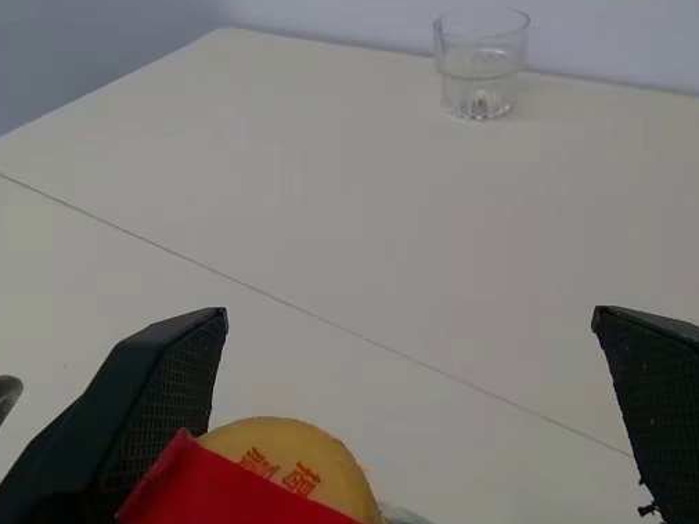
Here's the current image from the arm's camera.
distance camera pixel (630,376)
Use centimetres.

9.0

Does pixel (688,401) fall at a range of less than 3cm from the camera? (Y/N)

N

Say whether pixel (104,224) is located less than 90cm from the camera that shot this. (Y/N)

Y

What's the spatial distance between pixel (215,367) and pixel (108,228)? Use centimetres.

38.1

